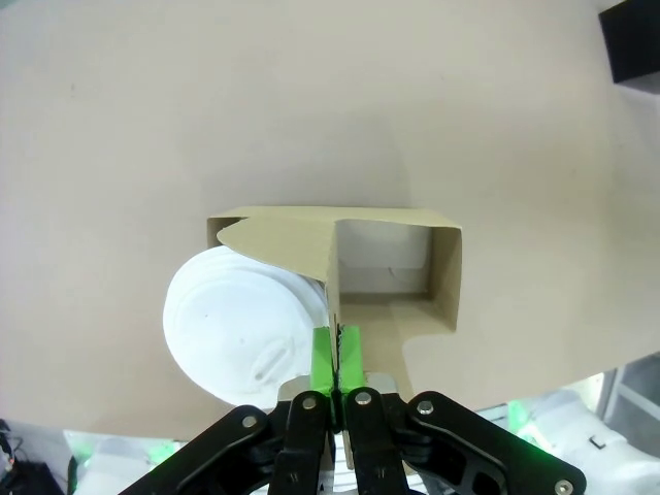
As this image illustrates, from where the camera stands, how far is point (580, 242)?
40.4cm

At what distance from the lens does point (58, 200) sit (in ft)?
1.15

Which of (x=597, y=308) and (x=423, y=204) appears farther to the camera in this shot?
(x=597, y=308)

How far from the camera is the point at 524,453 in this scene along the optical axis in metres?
0.08

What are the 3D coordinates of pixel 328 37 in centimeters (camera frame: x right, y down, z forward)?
(-0.2, -22.5, 34.7)

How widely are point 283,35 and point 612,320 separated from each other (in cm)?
56.9

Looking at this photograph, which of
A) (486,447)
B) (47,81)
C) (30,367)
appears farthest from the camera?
(30,367)

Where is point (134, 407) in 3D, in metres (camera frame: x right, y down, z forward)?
(-0.246, 0.195, 0.398)

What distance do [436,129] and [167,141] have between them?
28.3 centimetres

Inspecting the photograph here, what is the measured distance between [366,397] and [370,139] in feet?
1.00

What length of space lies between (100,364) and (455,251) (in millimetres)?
422

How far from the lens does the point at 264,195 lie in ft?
1.21

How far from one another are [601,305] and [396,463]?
49.9cm

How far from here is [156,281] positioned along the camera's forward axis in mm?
376

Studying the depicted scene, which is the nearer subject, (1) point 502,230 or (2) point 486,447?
(2) point 486,447

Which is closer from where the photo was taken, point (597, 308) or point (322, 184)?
point (322, 184)

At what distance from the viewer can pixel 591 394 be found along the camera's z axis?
62.6cm

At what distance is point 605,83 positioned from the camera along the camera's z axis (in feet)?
1.23

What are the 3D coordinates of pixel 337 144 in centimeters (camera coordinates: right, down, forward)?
(0.8, -10.9, 36.6)

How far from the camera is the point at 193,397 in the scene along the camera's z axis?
15.75 inches

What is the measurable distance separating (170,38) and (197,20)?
0.04 meters

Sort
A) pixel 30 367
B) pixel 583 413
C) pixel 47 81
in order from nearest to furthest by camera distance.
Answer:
pixel 47 81, pixel 30 367, pixel 583 413

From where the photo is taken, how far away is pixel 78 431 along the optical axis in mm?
400
